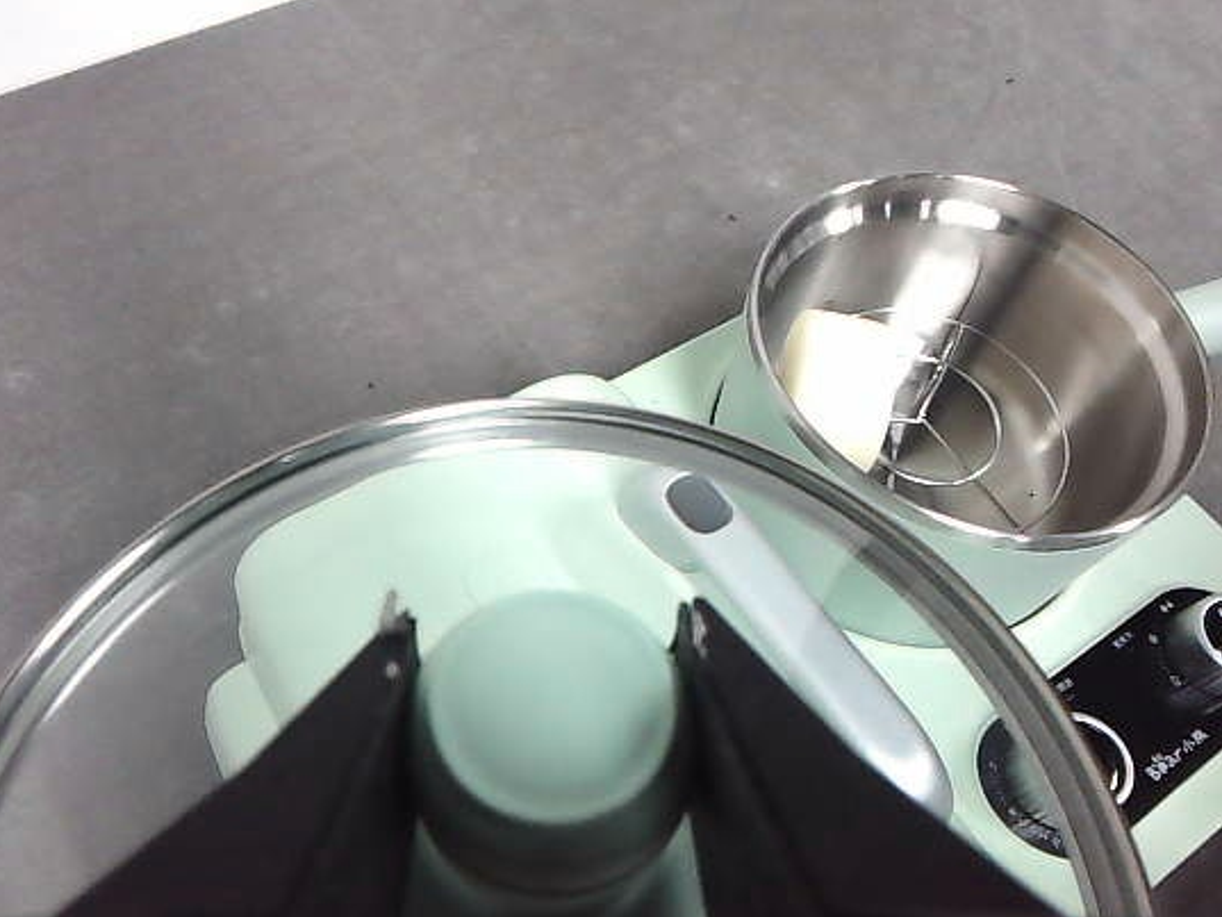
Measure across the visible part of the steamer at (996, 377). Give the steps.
Physical size ≈ 15.4 cm
Edges: (760, 259), (1189, 474)
Size in pixels = sqrt((1189 - 760)^2 + (474 - 259)^2) = 480 px
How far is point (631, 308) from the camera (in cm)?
53.5
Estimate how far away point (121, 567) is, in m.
0.163
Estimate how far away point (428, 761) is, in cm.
9.7
